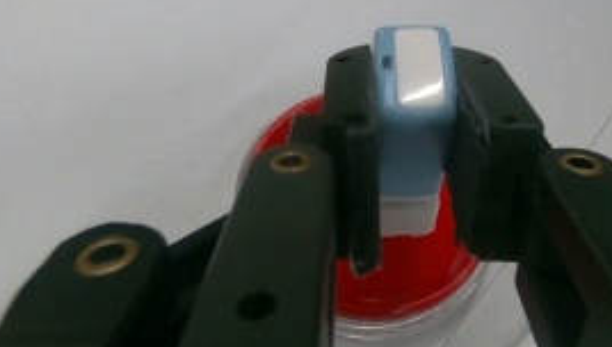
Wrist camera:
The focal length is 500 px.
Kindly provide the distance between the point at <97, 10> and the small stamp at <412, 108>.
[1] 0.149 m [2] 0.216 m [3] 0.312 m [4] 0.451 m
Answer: 1
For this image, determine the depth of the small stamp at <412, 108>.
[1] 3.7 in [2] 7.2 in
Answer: 1
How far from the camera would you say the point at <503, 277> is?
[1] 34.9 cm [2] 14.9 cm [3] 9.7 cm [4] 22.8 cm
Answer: 2
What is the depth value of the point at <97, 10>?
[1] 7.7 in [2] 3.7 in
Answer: 1
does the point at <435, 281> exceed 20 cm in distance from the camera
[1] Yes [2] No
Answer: 2
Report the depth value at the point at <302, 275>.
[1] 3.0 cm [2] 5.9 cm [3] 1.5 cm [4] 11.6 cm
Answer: 2
